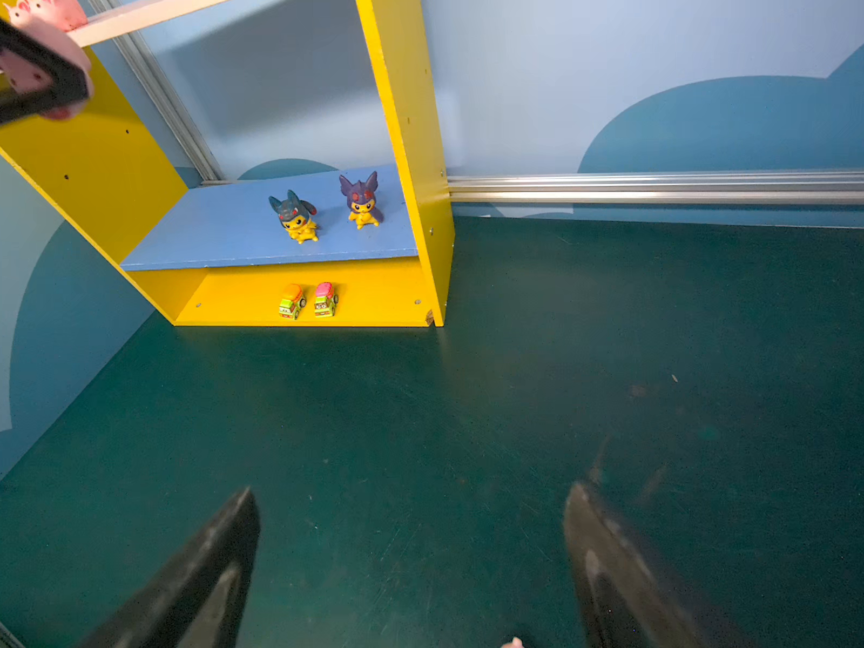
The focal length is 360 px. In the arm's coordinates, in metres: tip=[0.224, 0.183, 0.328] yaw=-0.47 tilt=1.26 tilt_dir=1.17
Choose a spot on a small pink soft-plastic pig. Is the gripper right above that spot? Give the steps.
Small pink soft-plastic pig: at (27, 77)
Going straight down, the gripper lands at: (487, 640)
Error right in the image ~ -0.149 m
Error up in the image ~ 0.147 m
Image right, in the arm's axes = (cos(yaw), sin(yaw)) = (cos(-0.47), sin(-0.47)) = (0.892, -0.453)
Image up, in the arm's axes = (-sin(yaw), cos(yaw)) = (0.453, 0.892)
Move = error right * image right + error up * image up = -0.149 * (0.892, -0.453) + 0.147 * (0.453, 0.892) = (-0.066, 0.199) m
Goal = tip + move = (0.224, 0.183) + (-0.066, 0.199) = (0.158, 0.382) m
Length of the move = sqrt((-0.066)**2 + 0.199**2) = 0.210 m
Lined up (within 0.02 m)? 0.210 >= 0.02, so no
